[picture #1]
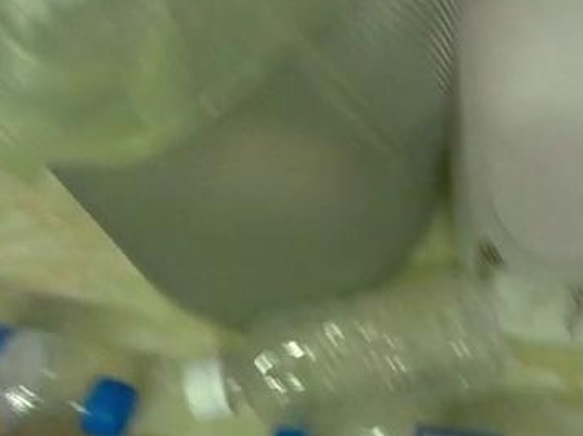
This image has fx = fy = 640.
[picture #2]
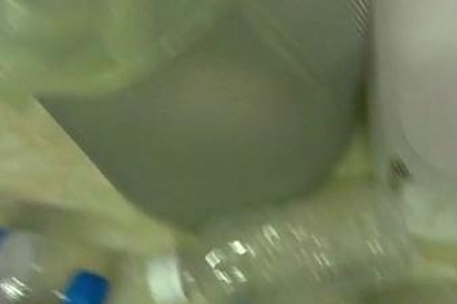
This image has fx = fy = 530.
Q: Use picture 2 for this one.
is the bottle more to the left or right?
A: right
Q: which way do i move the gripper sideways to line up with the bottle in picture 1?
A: right
